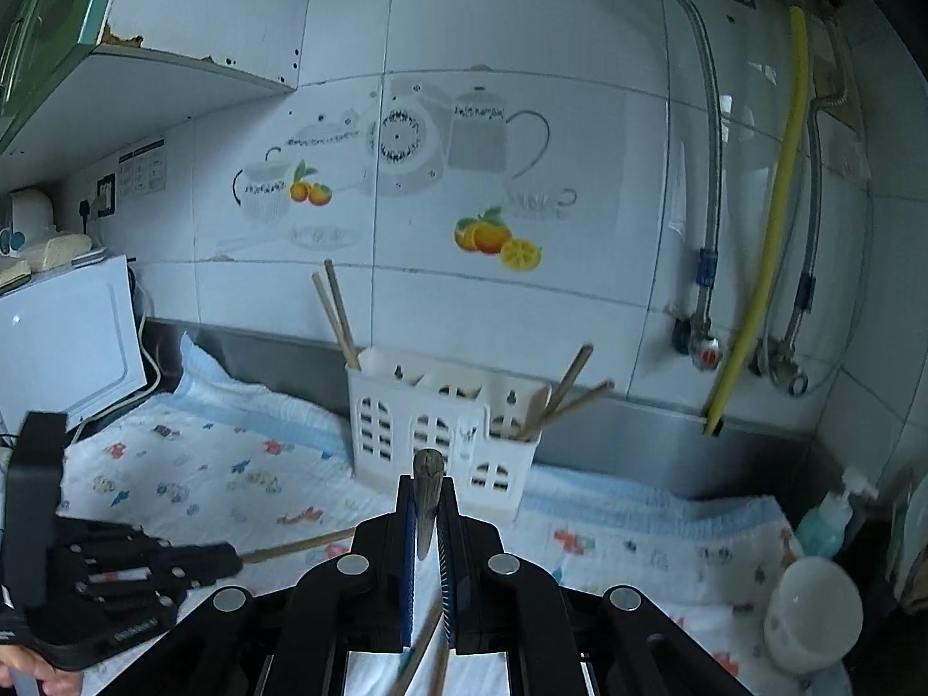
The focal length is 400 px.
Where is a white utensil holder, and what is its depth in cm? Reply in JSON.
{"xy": [408, 402], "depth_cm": 36.6}
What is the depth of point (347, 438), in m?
0.511
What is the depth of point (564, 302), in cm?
42.1
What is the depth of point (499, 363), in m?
0.475
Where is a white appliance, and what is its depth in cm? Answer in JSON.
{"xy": [87, 356], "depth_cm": 46.7}
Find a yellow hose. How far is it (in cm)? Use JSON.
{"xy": [748, 333], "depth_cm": 33.4}
